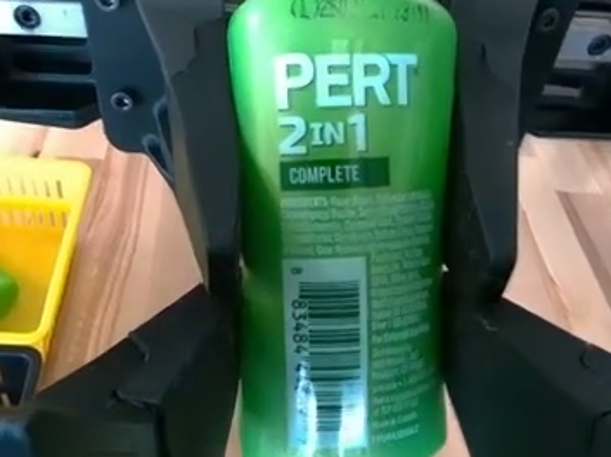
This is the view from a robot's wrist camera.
estimated depth of the bright green Pert mini bottle at pixel (340, 220): 0.081 m
